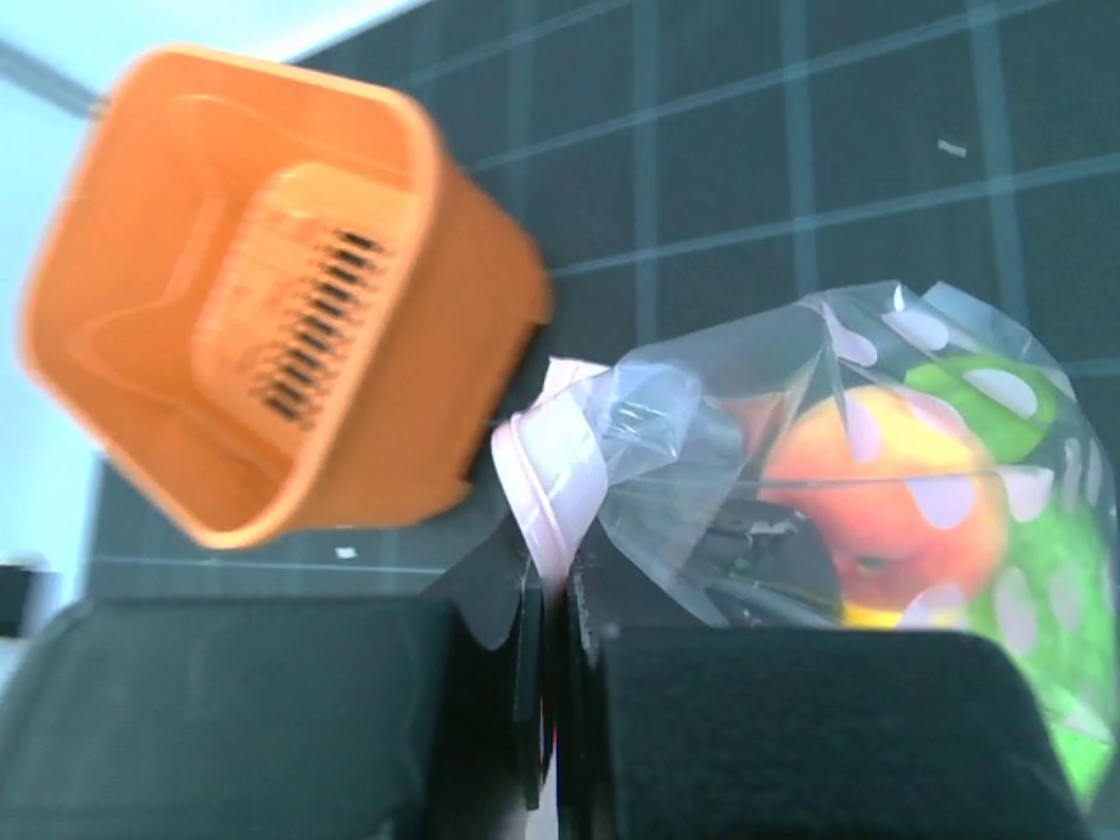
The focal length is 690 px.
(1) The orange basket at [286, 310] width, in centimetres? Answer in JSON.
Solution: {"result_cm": 27}
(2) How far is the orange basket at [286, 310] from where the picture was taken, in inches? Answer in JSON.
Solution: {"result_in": 24}
